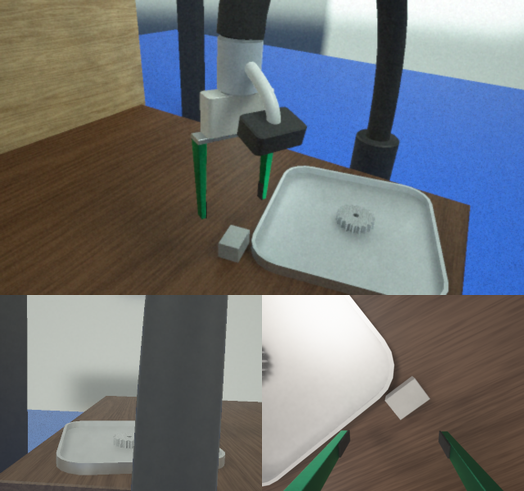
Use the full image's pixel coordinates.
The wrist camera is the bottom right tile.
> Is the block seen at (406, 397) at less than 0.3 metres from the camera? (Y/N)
Y
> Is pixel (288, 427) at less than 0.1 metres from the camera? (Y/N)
N
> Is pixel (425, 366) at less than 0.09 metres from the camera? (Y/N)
N
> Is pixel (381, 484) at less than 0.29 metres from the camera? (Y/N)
Y
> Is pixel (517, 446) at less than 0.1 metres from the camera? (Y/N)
N
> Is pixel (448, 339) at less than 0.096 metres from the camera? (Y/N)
N
